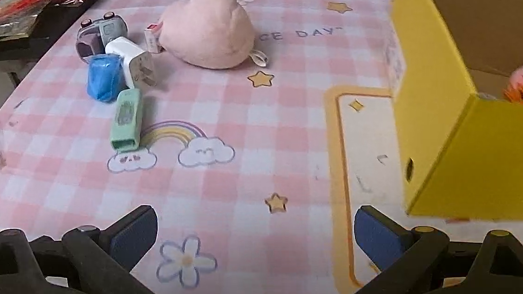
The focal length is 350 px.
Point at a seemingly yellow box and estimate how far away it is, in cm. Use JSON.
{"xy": [479, 155], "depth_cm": 17.9}
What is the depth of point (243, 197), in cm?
25.3
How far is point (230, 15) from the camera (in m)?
0.313
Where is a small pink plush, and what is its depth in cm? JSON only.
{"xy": [208, 31], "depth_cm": 31.2}
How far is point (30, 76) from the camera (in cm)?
37.2
